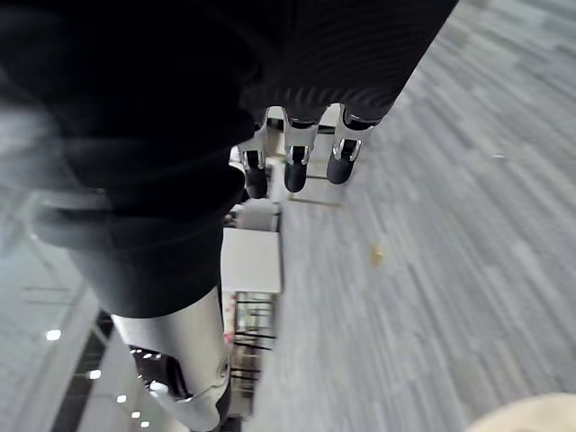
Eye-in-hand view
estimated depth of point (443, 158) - 1124 millimetres.
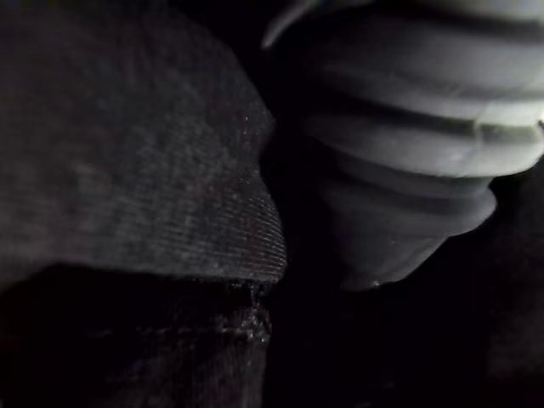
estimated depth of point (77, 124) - 55 millimetres.
